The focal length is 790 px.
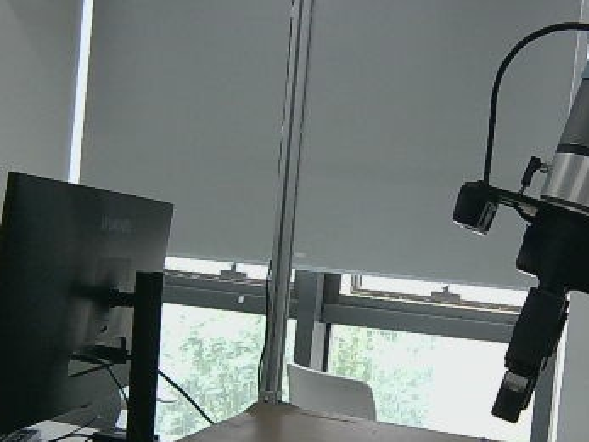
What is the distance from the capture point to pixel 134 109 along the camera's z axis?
2907mm

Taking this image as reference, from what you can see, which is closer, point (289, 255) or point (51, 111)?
point (289, 255)

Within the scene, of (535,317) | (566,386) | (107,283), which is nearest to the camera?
(535,317)

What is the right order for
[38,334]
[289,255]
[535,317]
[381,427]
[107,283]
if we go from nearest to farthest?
[535,317]
[38,334]
[107,283]
[381,427]
[289,255]

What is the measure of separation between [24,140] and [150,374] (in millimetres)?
1693

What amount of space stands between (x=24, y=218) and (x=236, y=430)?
0.455 metres

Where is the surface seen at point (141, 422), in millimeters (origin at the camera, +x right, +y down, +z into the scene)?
(-222, 294, 1163)

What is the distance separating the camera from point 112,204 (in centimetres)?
119.4

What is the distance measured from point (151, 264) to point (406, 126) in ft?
4.644

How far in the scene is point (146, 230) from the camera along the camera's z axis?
132.7 centimetres

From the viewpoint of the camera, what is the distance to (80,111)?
2931 millimetres

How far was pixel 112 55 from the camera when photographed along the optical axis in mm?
2938

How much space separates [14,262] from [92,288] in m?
0.215

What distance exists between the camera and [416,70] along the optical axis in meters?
2.580

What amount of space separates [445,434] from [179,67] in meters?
1.937

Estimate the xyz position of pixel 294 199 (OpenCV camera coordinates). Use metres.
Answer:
(0.001, -0.037, 1.403)

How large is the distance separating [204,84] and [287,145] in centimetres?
149.7

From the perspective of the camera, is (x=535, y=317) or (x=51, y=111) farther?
(x=51, y=111)

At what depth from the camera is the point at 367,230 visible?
2614 mm

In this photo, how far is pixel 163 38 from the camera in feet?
9.457

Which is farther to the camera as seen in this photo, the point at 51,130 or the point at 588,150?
the point at 51,130

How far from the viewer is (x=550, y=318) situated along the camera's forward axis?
564 millimetres

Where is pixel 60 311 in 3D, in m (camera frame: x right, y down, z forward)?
(-0.306, 0.121, 1.070)
